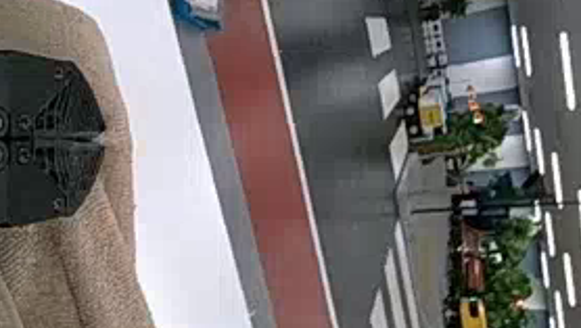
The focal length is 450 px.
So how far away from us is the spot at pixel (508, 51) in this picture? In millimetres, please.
approx. 13124 mm

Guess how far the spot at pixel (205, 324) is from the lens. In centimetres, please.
approx. 55.7 cm

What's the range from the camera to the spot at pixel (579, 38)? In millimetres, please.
approx. 6563 mm

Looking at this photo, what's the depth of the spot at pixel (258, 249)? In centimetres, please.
approx. 246.1 cm

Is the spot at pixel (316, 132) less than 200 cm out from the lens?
no

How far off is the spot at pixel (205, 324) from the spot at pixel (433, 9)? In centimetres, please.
approx. 1429.8 cm

